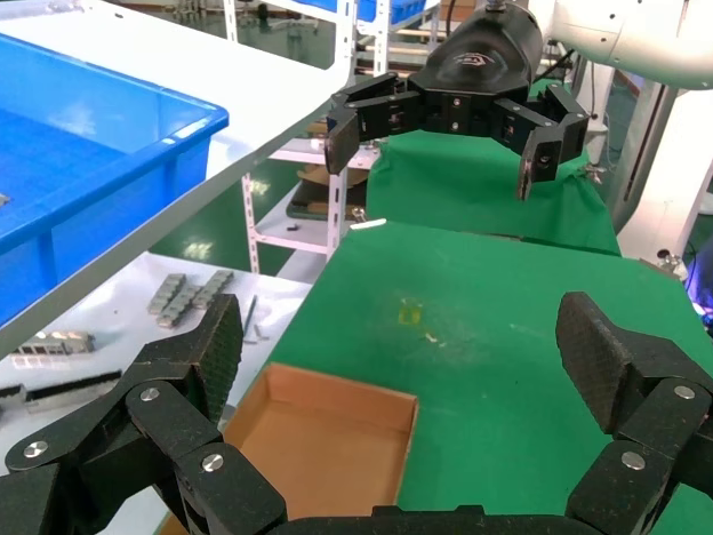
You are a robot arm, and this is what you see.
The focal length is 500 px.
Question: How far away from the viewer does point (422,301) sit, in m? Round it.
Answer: 0.77 meters.

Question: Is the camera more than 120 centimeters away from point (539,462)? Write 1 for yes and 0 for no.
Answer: 0

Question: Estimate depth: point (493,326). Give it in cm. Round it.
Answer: 73 centimeters.

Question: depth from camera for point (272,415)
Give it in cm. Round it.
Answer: 59 centimeters.

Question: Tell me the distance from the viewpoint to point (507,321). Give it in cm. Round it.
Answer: 74 centimeters.

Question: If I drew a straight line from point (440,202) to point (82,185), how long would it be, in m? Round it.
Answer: 1.20 meters.

